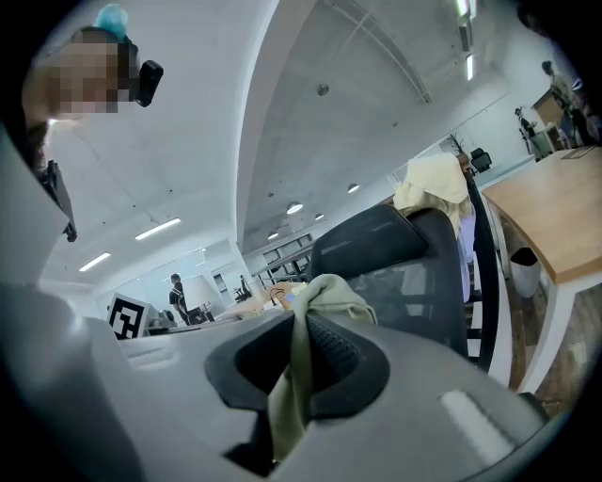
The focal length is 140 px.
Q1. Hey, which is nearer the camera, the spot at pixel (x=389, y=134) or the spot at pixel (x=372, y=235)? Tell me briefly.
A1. The spot at pixel (x=372, y=235), I think.

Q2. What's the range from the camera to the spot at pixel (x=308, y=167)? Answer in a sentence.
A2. I'd say 13.6 ft.

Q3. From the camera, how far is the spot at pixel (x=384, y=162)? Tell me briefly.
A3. Somewhere near 16.6 ft.

